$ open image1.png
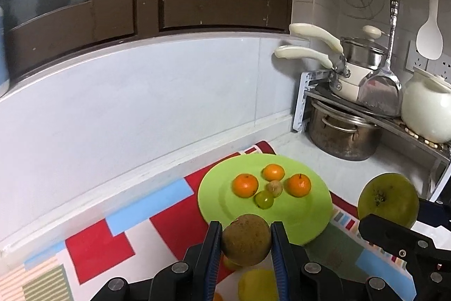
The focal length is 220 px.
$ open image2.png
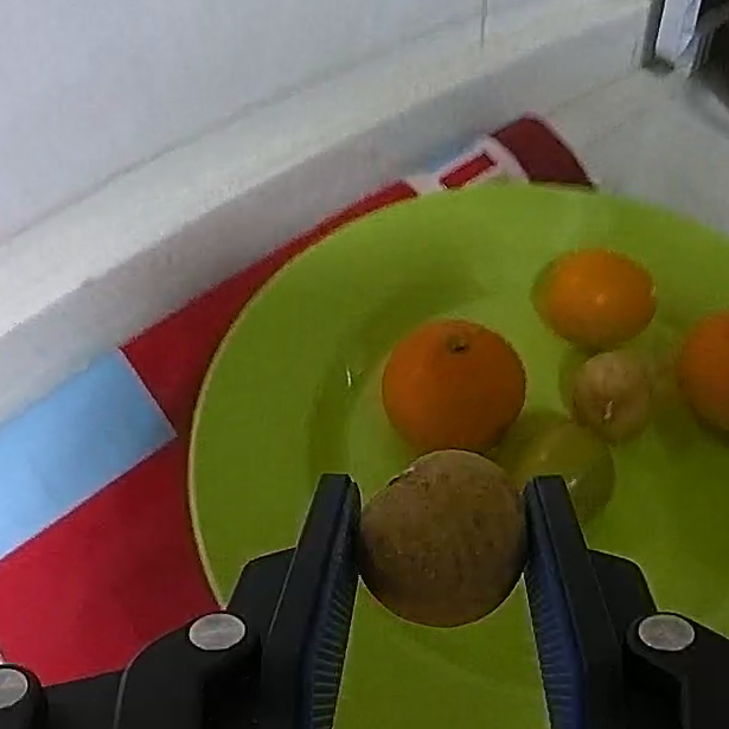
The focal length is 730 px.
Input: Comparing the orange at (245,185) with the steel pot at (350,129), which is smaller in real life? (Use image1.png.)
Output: the orange
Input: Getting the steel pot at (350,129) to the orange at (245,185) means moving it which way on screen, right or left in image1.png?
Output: left
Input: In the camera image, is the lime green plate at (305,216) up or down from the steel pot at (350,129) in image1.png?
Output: down
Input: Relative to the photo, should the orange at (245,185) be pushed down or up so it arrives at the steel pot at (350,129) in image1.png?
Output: up
